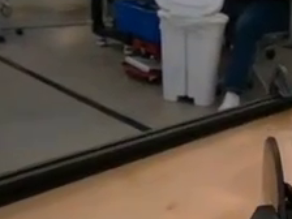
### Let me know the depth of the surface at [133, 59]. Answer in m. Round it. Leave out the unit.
3.5

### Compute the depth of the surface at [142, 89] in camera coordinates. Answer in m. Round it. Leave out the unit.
3.2

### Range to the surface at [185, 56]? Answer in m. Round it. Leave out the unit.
2.8

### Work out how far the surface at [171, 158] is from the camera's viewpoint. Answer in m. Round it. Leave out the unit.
0.4

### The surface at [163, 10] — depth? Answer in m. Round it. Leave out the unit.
2.8

